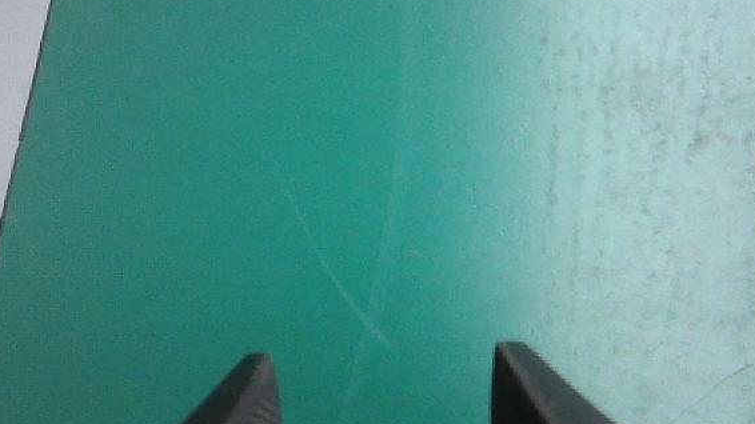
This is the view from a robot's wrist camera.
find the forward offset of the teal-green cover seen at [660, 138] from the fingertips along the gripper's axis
Around 0.167 meters to go.

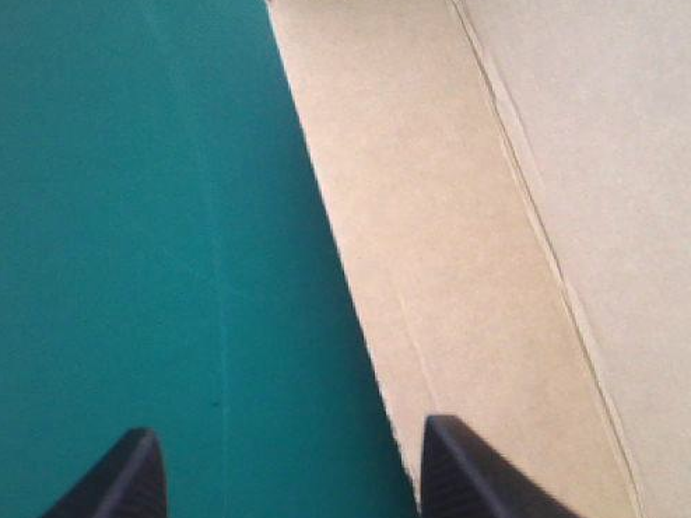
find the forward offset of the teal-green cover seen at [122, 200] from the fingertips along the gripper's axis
Around 0.313 meters to go.

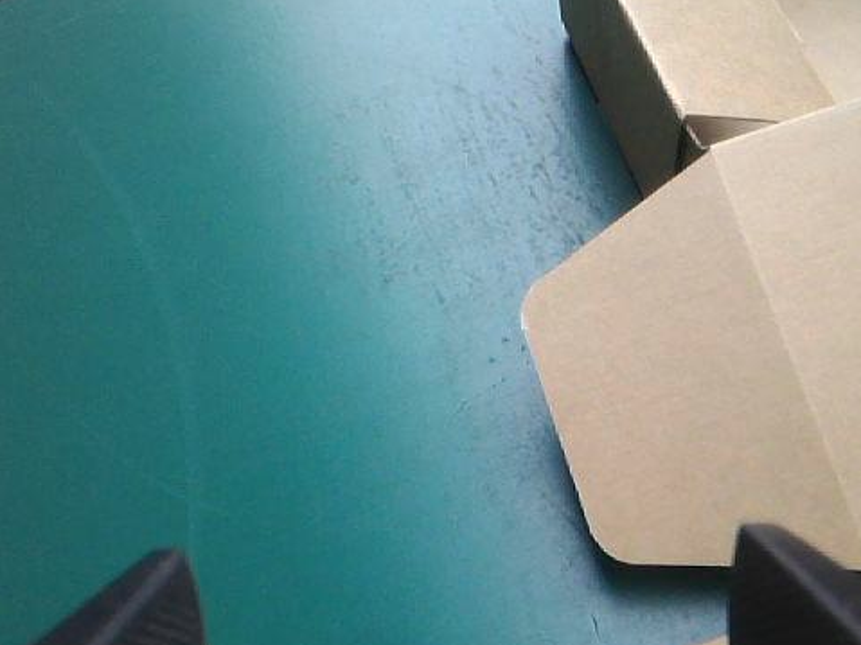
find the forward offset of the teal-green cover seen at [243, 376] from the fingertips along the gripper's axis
Around 0.344 meters to go.

